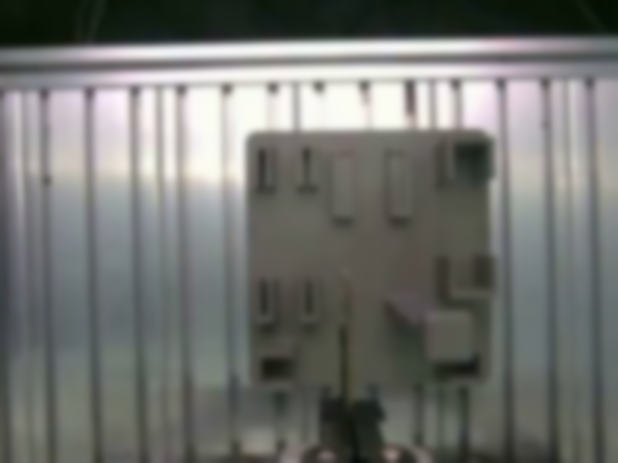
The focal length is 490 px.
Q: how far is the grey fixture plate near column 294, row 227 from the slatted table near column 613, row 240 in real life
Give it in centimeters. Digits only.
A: 28.0
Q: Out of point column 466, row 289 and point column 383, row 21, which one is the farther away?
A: point column 383, row 21
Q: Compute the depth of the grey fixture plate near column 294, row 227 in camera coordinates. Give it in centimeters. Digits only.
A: 41.4
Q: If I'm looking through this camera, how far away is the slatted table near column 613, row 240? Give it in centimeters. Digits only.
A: 41.9
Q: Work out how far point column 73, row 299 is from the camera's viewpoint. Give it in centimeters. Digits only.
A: 42.3
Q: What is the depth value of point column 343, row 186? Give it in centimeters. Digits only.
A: 40.6
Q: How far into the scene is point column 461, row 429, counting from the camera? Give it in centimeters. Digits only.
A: 41.9
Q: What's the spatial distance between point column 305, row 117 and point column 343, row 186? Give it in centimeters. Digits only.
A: 7.1
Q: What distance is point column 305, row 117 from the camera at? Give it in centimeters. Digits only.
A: 42.2
